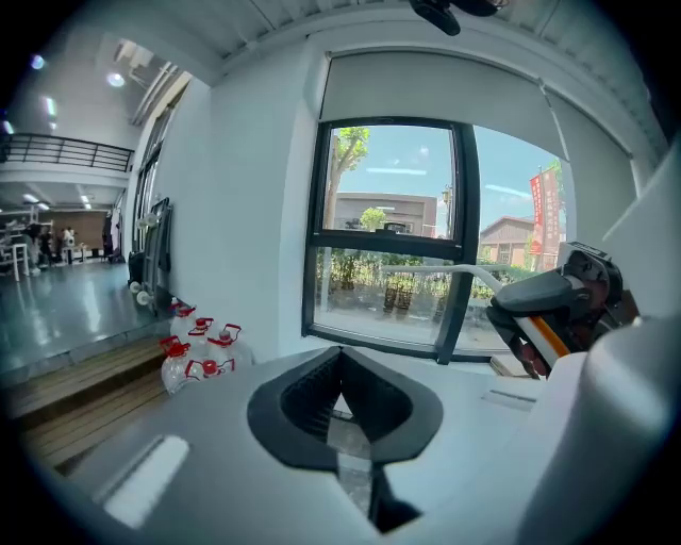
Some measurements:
**What's the length of the vector from the spot at pixel 248,226 to the spot at pixel 210,241 in centimeters? Leave out the unit.**
37.7

**What's the range from the camera to the spot at pixel 288,250 in centimeters? Leave out the unit.**
77.5

**Please report the distance between the lens and the spot at pixel 377,329. Report lengths in centimeters. Leave out the unit.**
100.6

**Depth reading at the spot at pixel 286,204 in centimeters? Leave out the unit.**
70.0

